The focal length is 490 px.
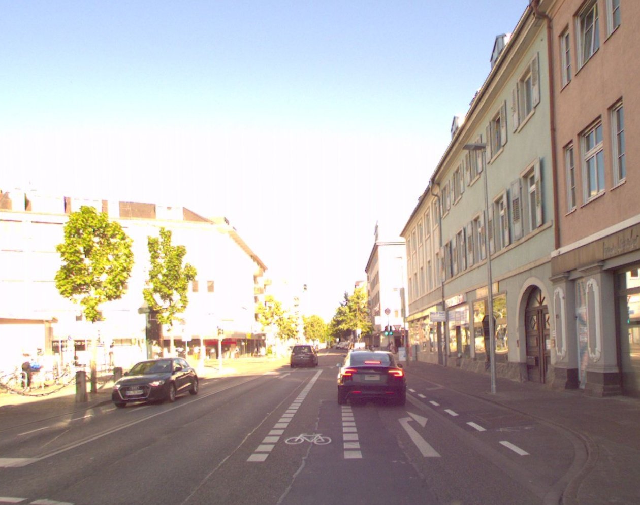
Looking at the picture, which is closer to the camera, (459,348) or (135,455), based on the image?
(135,455)

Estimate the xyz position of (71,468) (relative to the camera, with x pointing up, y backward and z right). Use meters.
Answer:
(-2.89, -6.46, -3.35)

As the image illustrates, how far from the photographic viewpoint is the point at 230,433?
8.68 m

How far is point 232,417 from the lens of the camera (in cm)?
1082

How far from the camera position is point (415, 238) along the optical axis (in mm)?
39760

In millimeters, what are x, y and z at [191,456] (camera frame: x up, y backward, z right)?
(-2950, -6930, -1867)

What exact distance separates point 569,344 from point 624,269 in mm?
2872

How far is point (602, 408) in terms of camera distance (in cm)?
925

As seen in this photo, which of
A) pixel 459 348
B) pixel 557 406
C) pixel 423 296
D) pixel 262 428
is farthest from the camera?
pixel 423 296

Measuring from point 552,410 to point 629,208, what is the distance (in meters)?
4.75

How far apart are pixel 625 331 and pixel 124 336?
54.3 m

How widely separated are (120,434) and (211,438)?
2.21m

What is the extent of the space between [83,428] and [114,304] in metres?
9.31

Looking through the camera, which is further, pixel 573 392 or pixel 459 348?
pixel 459 348

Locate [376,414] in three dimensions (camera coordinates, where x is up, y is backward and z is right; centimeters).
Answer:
(-375, -1102, 133)

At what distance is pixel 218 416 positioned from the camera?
1100 cm

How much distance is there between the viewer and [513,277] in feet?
58.2

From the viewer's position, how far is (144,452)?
728 centimetres

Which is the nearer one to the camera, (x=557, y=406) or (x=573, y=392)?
(x=557, y=406)

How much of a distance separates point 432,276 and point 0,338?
25447 mm

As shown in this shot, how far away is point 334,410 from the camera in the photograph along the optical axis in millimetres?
11711

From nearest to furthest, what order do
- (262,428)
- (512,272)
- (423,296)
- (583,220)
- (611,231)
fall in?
(262,428) → (611,231) → (583,220) → (512,272) → (423,296)

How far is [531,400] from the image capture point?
1105 centimetres
